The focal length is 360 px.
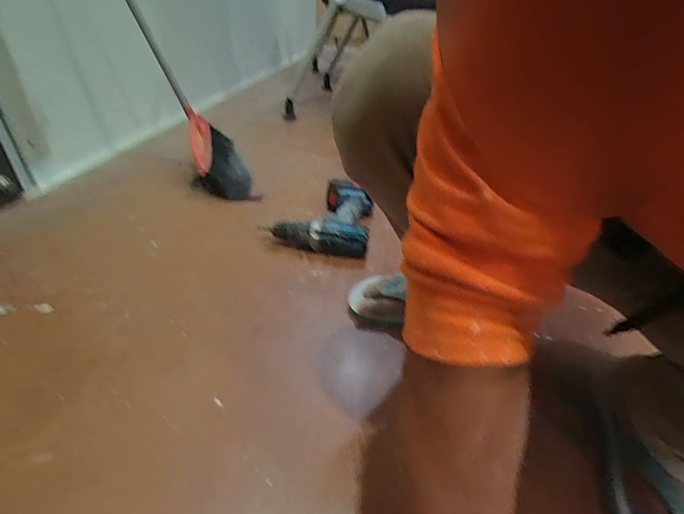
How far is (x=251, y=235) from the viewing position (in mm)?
772

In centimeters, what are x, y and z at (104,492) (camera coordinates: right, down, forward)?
(-23.6, 23.4, 35.9)

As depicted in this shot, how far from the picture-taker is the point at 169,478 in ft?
1.228

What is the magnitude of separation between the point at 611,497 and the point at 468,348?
34.9 centimetres

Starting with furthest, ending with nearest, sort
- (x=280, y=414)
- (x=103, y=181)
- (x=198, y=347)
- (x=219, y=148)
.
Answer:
(x=219, y=148), (x=103, y=181), (x=198, y=347), (x=280, y=414)

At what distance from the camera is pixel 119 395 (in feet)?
1.462

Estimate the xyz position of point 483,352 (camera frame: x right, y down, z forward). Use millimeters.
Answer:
(73, 50, 188)

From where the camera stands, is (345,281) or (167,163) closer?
(345,281)

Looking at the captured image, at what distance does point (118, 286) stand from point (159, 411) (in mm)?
237

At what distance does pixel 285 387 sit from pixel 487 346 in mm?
360

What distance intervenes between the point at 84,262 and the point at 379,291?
0.513m

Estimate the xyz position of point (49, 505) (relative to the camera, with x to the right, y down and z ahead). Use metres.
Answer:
(-0.282, 0.239, 0.348)

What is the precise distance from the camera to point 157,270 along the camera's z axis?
0.642 metres

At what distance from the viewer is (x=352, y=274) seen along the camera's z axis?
67.5cm

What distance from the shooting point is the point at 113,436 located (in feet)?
1.331

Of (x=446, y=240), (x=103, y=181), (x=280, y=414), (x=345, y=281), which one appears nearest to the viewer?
(x=446, y=240)

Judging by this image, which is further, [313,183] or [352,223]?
[313,183]

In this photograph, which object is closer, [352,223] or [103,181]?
[352,223]

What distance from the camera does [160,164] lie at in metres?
1.010

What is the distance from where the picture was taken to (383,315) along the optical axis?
570mm

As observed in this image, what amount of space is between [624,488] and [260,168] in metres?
0.946

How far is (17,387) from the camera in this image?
0.446m

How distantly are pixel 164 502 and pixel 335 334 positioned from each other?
292 millimetres
